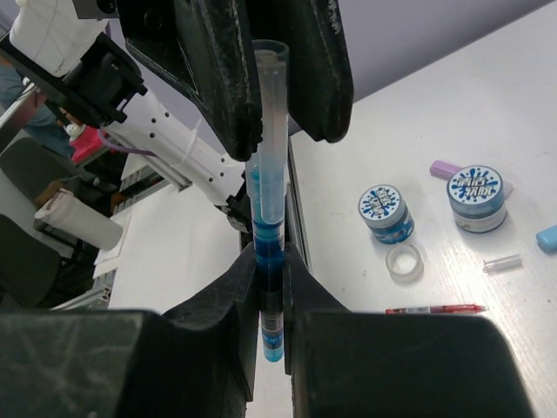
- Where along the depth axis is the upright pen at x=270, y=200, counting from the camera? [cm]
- About 9.9 cm.
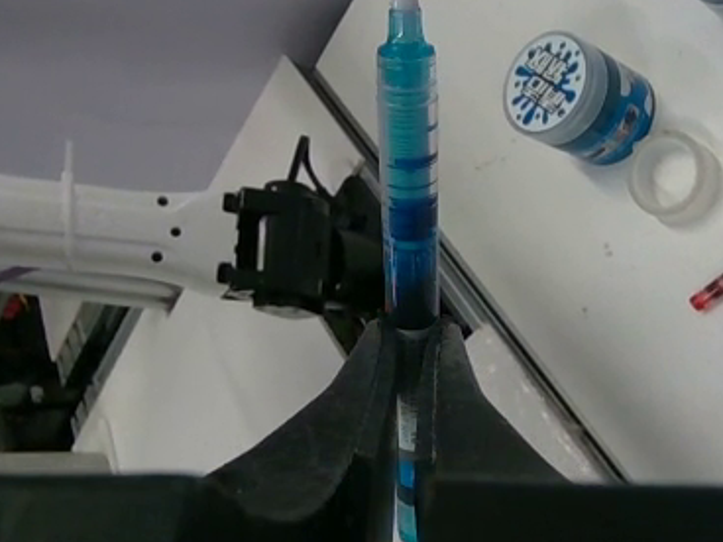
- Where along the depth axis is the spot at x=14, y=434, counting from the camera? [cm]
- About 271.4 cm.
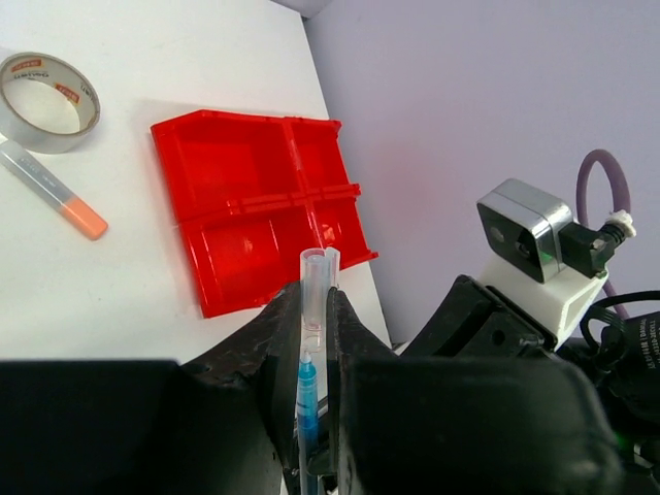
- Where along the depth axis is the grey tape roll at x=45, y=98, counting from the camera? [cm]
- About 42.0 cm.
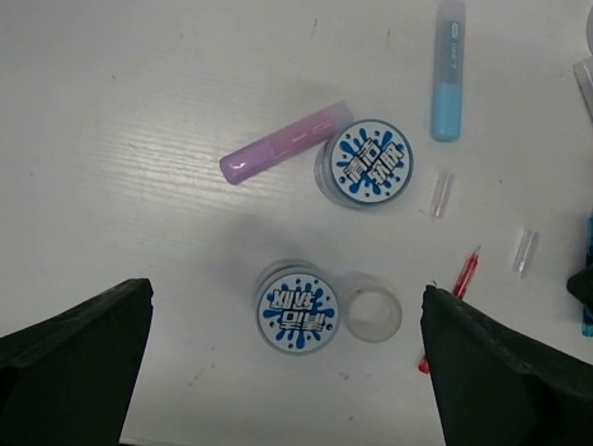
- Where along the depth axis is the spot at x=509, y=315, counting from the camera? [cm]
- About 45.2 cm.
